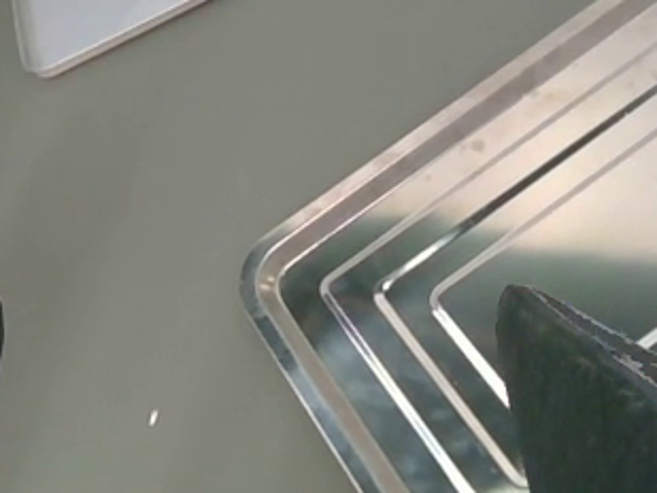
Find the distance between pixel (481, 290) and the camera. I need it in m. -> 0.454
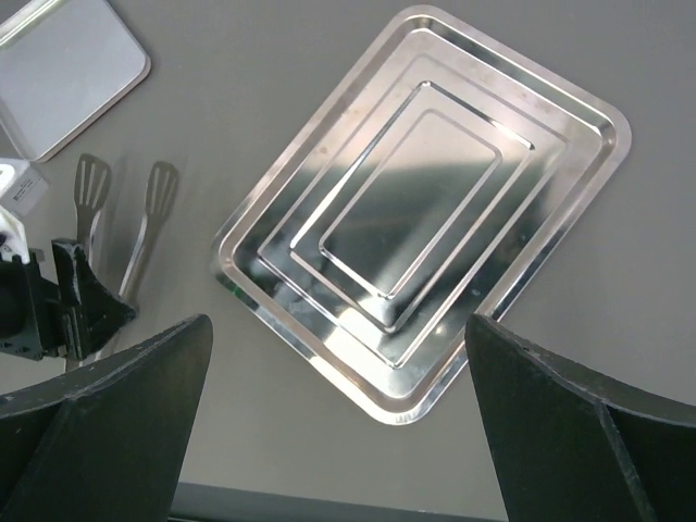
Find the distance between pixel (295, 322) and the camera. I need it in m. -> 0.401
